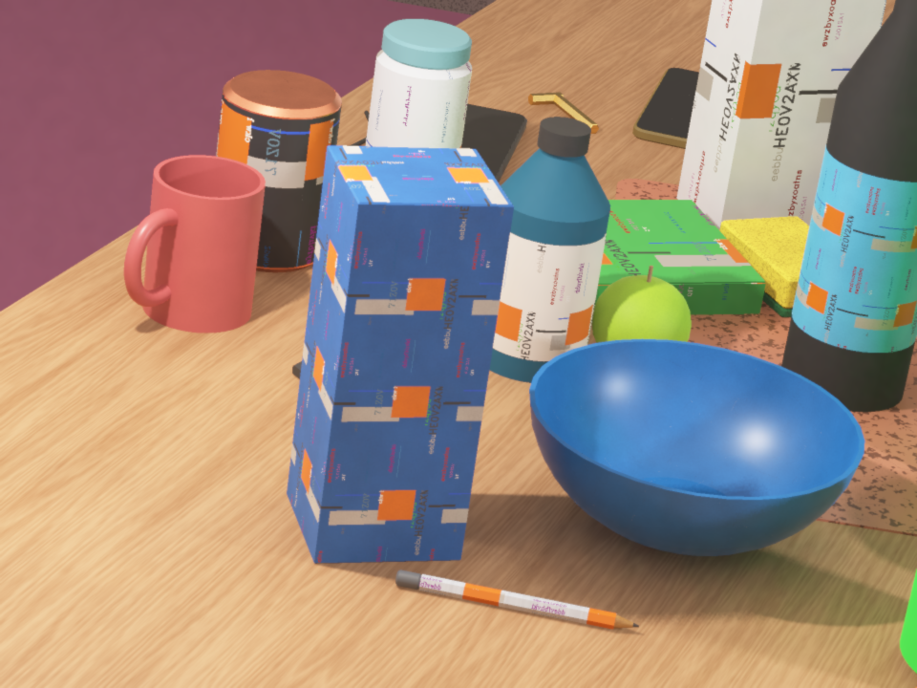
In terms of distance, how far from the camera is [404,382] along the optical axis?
53.14 inches

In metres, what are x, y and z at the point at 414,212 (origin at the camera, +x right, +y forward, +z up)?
(-0.021, 1.308, 0.063)

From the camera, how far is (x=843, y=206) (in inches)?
62.10

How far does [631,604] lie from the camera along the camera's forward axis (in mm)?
1391

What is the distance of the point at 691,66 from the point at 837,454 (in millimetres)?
734

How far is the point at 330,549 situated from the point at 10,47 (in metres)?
2.502

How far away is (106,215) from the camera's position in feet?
10.812

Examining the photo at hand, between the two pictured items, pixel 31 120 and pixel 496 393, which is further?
pixel 31 120

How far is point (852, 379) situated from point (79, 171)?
194.2 cm

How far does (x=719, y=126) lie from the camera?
1830 mm

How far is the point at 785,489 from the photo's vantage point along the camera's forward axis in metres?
1.490

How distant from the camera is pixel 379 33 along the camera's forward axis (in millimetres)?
4016

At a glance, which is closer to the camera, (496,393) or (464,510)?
(464,510)

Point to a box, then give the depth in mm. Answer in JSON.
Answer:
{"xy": [396, 353], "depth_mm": 1341}

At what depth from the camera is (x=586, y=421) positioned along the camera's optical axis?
1509 millimetres

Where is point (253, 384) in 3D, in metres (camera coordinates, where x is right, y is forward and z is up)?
(-0.118, 1.557, -0.023)

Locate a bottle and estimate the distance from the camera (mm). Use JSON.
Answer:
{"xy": [550, 252], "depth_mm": 1568}

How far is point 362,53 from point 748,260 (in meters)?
2.222
